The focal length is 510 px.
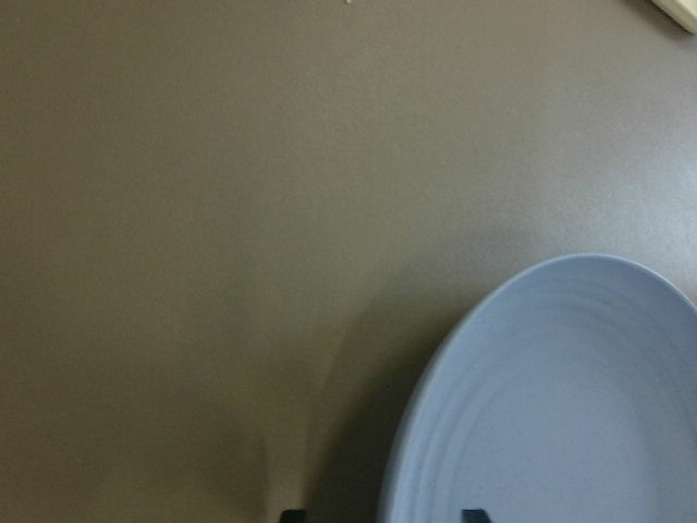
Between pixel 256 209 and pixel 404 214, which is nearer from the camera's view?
pixel 256 209

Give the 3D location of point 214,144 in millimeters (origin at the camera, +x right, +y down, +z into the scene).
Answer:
(-46, -41, 173)

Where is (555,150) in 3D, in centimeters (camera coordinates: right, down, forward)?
(10.5, -5.8, 25.7)

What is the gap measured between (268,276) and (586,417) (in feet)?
0.53

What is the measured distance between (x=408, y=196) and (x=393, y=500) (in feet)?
0.38

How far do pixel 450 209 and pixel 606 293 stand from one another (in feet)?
0.27

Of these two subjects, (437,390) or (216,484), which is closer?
(216,484)

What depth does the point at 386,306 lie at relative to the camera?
19.5cm

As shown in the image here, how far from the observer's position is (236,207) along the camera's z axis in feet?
0.57

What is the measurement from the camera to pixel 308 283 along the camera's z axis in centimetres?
18.1

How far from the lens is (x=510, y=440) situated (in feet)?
0.68

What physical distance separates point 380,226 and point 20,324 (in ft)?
0.41

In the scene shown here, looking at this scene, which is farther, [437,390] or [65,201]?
[437,390]

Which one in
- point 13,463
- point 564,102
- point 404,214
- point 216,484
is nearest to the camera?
point 13,463

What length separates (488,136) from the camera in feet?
0.77

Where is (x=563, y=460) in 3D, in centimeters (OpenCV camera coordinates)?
(9.4, 8.6, 22.1)

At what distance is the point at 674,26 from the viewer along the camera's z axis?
0.34 metres

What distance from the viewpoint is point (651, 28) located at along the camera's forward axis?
0.32 m

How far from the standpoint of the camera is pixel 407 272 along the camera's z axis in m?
0.20

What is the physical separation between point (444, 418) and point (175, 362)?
0.10 meters

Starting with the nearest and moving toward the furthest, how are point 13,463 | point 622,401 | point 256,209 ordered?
point 13,463
point 256,209
point 622,401

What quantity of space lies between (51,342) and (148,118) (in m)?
0.07

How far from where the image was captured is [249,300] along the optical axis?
17.0 centimetres
